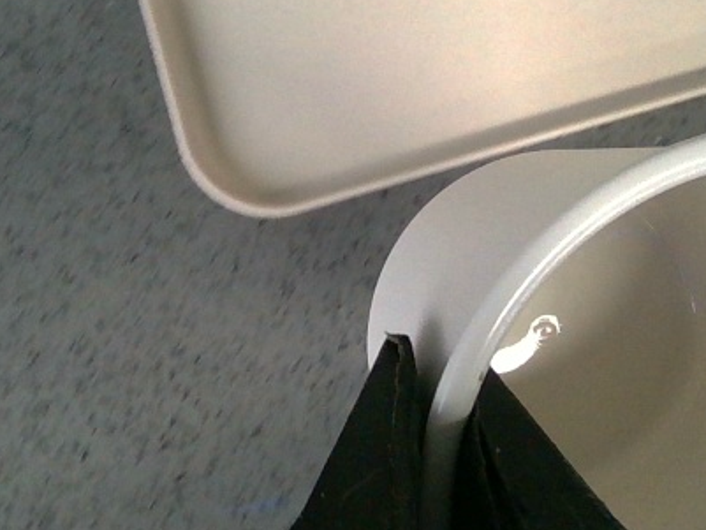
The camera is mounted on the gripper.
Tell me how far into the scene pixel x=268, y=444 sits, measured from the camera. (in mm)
It's roughly 247 mm from the lens.

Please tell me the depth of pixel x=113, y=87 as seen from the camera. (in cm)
About 25.1 cm.

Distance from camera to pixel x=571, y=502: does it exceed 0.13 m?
No

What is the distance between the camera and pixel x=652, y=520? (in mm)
Close to 153 mm.

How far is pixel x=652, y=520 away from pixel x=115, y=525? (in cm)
Roughly 17.3 cm in a straight line.

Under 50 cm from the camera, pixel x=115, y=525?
Yes

